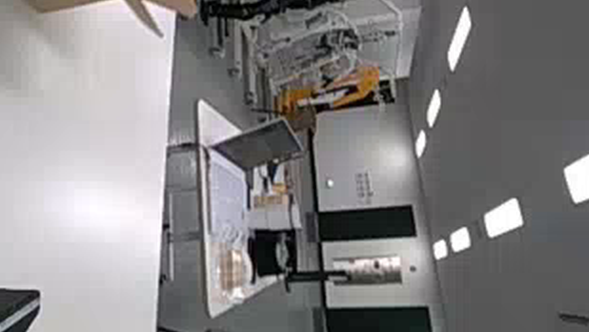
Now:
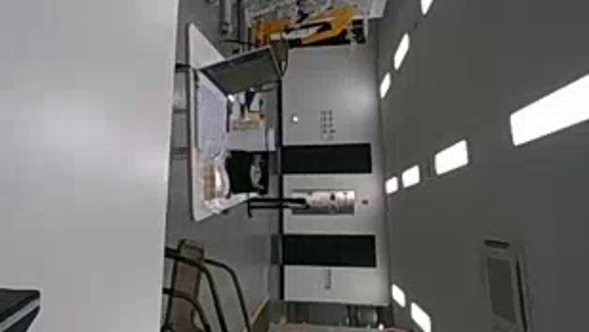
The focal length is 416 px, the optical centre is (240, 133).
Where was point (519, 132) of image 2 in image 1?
[577, 188]
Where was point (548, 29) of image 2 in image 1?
out of view
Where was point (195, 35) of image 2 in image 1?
[206, 111]
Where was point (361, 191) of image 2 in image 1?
[407, 257]
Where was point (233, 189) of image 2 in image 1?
[258, 272]
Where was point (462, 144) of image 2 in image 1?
[513, 203]
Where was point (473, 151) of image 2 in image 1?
[528, 211]
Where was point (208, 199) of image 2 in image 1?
[227, 289]
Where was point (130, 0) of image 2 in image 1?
[103, 87]
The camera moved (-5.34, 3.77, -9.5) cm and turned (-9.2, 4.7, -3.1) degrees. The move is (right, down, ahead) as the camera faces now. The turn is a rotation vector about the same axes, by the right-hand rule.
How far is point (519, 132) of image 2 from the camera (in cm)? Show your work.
Match in image 1: (577, 188)
Lens distortion: small
With the camera's turn undone = (577, 188) rotated by (9.2, -4.7, 3.1) degrees = (519, 136)
Parallax in y = 136 - 132 = 4 px, too small to triangulate
Estimated depth ~ 335.0 cm
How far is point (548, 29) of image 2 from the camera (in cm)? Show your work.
Match in image 1: out of view, so can't triangulate
Estimated depth ~ 302.7 cm
